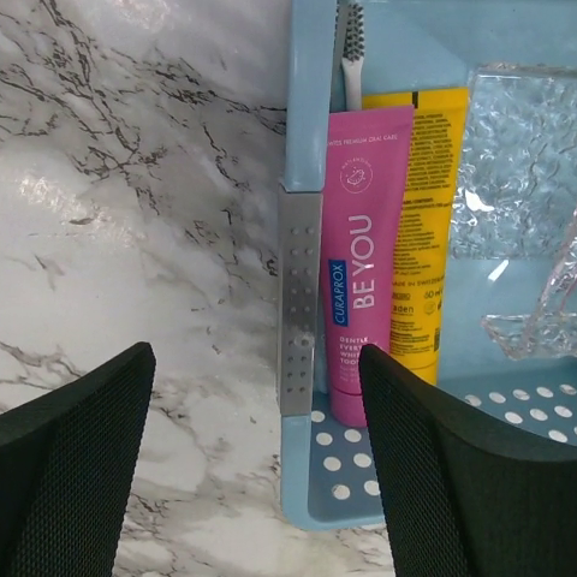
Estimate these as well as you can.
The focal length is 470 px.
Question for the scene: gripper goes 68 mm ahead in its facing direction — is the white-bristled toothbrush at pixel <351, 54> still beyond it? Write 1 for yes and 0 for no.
1
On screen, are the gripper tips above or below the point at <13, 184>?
below
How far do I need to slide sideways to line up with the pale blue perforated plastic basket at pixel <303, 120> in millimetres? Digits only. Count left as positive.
-13
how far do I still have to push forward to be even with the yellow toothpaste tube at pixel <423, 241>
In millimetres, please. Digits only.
72
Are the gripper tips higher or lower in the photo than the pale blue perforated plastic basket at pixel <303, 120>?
lower
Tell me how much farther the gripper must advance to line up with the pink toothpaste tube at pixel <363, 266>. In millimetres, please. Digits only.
54
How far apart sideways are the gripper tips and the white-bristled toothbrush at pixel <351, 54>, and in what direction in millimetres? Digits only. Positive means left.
-36
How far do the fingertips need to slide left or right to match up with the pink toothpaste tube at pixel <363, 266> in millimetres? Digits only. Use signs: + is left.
-43
